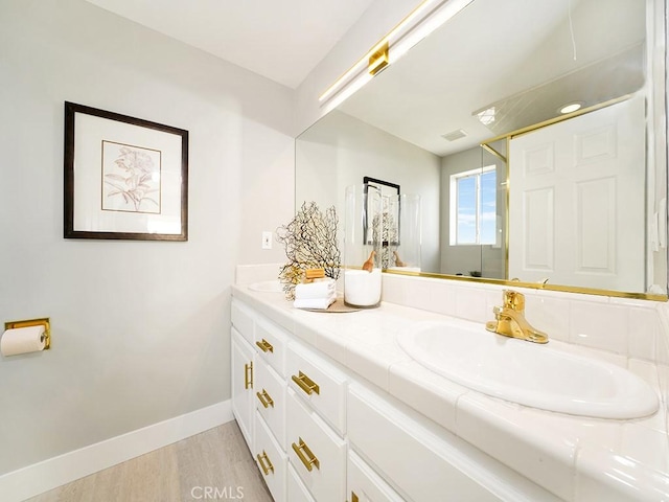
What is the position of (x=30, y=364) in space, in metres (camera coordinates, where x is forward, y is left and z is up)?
(1.16, 1.34, -0.50)

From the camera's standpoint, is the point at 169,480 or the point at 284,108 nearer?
the point at 169,480

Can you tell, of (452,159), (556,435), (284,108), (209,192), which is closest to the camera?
(556,435)

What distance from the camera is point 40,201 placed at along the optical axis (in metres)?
1.16

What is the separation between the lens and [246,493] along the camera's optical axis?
1184 mm

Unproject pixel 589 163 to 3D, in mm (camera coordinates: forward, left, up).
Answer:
(699, -680, 233)

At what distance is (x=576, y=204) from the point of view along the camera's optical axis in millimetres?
723

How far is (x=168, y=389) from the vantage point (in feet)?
4.88

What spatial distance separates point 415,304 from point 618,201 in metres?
0.69

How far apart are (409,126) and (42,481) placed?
2.28m

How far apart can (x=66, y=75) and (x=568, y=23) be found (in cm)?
196

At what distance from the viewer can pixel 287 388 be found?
922mm

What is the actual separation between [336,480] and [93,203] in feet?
5.07

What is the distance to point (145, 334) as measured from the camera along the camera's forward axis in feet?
4.65

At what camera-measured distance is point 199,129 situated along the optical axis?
1.57m

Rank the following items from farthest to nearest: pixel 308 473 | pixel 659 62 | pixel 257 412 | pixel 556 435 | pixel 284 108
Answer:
pixel 284 108, pixel 257 412, pixel 308 473, pixel 659 62, pixel 556 435

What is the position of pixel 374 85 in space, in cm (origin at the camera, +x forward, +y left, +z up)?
(133, -20, 84)

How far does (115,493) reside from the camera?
117 centimetres

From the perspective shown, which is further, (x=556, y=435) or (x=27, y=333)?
(x=27, y=333)

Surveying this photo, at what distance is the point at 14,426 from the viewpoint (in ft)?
3.69

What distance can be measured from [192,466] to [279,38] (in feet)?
7.68

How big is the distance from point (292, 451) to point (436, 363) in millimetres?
680

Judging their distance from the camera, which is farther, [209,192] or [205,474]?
[209,192]
